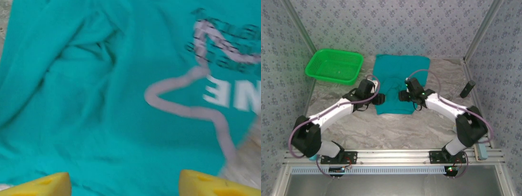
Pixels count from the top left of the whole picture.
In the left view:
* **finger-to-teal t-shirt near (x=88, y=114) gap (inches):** 5
